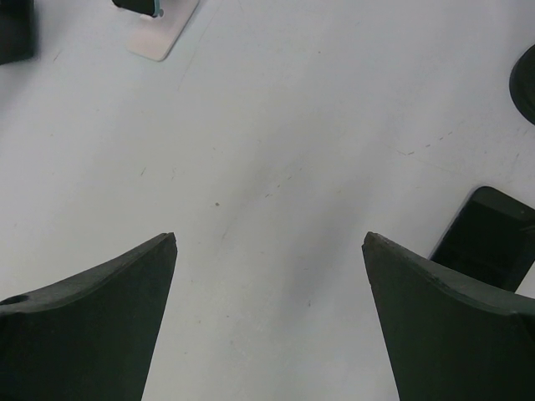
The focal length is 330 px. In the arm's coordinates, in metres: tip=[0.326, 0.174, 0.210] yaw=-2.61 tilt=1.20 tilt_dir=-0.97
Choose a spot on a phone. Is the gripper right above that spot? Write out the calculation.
Phone: at (487, 246)
Going straight down, the gripper lands at: (304, 275)
Offset right in the picture ≈ 0.168 m
Offset up in the picture ≈ 0.021 m
Picture right, in the arm's axes = (cos(yaw), sin(yaw)) = (cos(-2.61), sin(-2.61)) = (-0.862, -0.507)
Picture up, in the arm's axes = (-sin(yaw), cos(yaw)) = (0.507, -0.862)
Move = offset right · picture right + offset up · picture up = 0.168 · (-0.862, -0.507) + 0.021 · (0.507, -0.862) = (-0.134, -0.103) m
New position = tip + move = (0.326, 0.174) + (-0.134, -0.103) = (0.192, 0.071) m
Length of the move = √((-0.134)² + (-0.103)²) = 0.169 m
Lined up (within 0.02 m)? 0.169 ≥ 0.02, so no
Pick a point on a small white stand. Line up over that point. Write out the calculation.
Small white stand: at (155, 35)
Going straight down, the gripper lands at: (304, 275)
Offset right in the picture ≈ -0.187 m
Offset up in the picture ≈ 0.315 m
Picture right, in the arm's axes = (cos(yaw), sin(yaw)) = (cos(-2.61), sin(-2.61)) = (-0.862, -0.507)
Picture up, in the arm's axes = (-sin(yaw), cos(yaw)) = (0.507, -0.862)
Move = offset right · picture right + offset up · picture up = -0.187 · (-0.862, -0.507) + 0.315 · (0.507, -0.862) = (0.321, -0.177) m
New position = tip + move = (0.326, 0.174) + (0.321, -0.177) = (0.647, -0.003) m
Length of the move = √(0.321² + (-0.177)²) = 0.367 m
Lined up already (within 0.02 m)? 0.367 ≥ 0.02, so no
